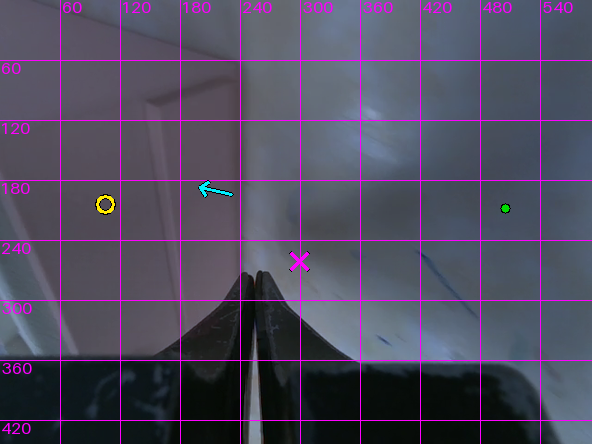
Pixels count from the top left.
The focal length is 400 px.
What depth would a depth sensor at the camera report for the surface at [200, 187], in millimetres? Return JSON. {"estimate_mm": 135}
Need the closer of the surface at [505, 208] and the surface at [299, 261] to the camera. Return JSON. {"estimate": "surface at [505, 208]"}
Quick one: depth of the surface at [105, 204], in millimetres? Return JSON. {"estimate_mm": 106}
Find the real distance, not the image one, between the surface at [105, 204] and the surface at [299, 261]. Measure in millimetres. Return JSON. {"estimate_mm": 74}
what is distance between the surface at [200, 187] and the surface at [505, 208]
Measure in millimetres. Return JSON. {"estimate_mm": 90}
